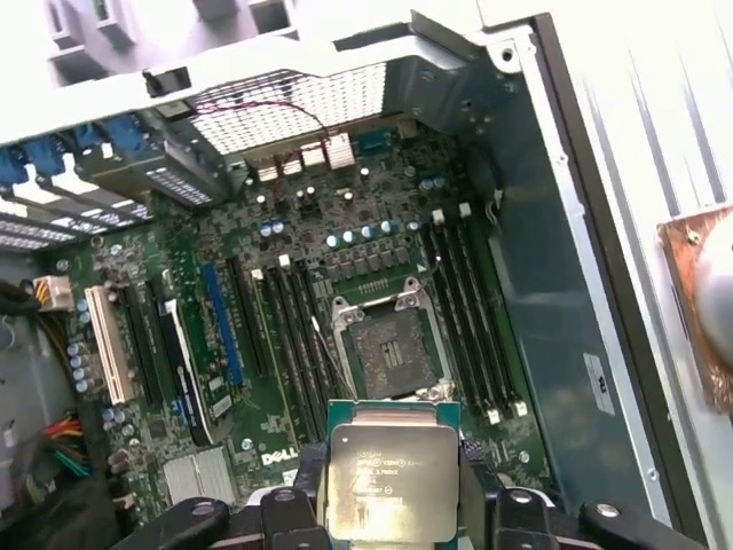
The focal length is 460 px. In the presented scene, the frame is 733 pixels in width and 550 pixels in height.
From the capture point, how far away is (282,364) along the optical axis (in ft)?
1.096

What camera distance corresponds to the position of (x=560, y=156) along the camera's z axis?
193 millimetres

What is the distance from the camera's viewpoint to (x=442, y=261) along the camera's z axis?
33.8 centimetres

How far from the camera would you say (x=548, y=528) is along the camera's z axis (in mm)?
95

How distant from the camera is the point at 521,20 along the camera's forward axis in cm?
19.5

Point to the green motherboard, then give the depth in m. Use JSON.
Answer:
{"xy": [286, 242], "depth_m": 0.340}

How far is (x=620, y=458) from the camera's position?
0.214m

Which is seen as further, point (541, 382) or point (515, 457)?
point (515, 457)

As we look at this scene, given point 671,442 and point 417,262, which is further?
point 417,262

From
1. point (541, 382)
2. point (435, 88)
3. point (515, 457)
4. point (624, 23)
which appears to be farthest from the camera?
point (624, 23)

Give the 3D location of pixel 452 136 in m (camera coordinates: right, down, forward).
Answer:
(0.067, -0.108, 0.344)

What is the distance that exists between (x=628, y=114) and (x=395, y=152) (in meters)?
0.199

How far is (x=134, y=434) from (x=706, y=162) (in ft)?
1.636

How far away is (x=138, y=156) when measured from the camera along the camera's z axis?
23.2 cm

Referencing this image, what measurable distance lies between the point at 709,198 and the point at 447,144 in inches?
8.79

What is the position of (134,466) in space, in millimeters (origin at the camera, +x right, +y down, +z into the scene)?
(-169, 138, 331)

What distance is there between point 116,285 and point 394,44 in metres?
0.258

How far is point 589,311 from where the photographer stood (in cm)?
19.9
